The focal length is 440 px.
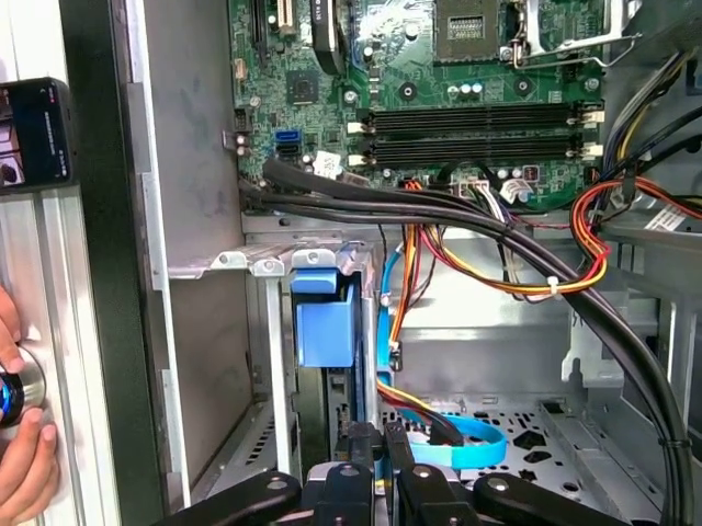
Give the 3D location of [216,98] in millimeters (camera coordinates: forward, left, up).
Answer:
(277, 86, 109)

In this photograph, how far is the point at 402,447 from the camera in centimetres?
13.5

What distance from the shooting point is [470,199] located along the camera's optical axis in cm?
27.3

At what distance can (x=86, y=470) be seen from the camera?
1.231 ft

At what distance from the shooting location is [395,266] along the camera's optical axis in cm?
28.4

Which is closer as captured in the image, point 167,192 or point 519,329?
point 167,192

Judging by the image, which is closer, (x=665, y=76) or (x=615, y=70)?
(x=665, y=76)

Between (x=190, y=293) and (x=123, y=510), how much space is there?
4.14 inches

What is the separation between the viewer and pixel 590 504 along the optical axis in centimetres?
22.0

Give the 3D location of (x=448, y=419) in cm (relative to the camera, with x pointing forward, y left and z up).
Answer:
(22.0, -4.9, -7.7)

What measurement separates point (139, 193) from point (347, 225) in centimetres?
17.1

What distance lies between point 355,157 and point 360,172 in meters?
0.020

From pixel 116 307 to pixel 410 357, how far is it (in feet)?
0.736

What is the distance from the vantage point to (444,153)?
0.289 meters

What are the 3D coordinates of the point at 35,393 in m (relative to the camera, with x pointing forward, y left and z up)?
(0.365, 0.269, -0.108)

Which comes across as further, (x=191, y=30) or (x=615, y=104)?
(x=615, y=104)

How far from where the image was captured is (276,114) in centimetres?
29.9

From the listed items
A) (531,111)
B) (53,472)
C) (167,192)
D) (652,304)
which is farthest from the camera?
(53,472)

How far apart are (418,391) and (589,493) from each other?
134 millimetres

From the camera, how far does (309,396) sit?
0.181m

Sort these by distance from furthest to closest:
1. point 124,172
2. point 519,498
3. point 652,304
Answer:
point 652,304
point 124,172
point 519,498

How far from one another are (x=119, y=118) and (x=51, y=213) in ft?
0.817

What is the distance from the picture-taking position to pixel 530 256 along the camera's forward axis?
23.3cm
